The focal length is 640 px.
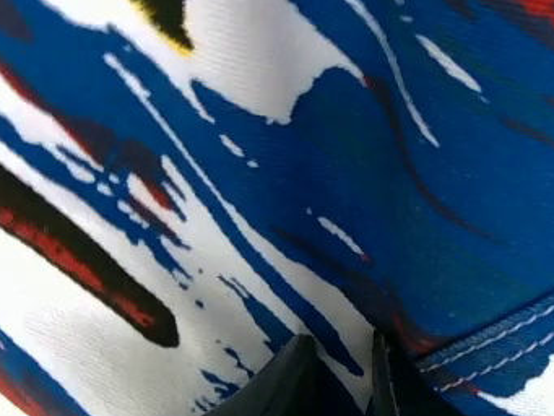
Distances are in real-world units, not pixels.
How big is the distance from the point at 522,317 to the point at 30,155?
0.383 feet

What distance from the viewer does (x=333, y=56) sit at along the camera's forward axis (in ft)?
0.425

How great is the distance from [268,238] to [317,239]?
0.011m

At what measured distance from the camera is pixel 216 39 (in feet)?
0.445

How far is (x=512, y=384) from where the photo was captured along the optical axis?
0.431ft

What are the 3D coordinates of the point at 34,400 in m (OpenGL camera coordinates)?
(-0.064, -0.052, -0.177)

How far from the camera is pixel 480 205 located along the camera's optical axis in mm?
124

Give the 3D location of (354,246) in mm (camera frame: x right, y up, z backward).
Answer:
(17, -8, -140)

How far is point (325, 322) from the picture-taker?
14.6 cm

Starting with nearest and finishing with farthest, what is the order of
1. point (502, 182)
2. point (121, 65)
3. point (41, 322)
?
point (502, 182)
point (121, 65)
point (41, 322)

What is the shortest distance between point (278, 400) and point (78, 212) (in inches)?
3.16

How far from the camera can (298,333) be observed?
13.7 centimetres

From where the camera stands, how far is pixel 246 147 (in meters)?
0.141

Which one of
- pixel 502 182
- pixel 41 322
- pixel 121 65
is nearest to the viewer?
pixel 502 182

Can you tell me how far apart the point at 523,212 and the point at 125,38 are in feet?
0.291

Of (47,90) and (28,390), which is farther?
(28,390)

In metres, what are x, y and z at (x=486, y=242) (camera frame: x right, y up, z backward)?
(0.042, -0.007, -0.126)

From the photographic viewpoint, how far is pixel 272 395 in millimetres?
101

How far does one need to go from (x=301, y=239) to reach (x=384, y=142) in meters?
0.029

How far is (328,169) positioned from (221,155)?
0.077 feet

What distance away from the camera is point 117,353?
16.4 cm

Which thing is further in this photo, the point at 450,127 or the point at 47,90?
the point at 47,90

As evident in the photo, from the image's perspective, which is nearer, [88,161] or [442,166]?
[442,166]
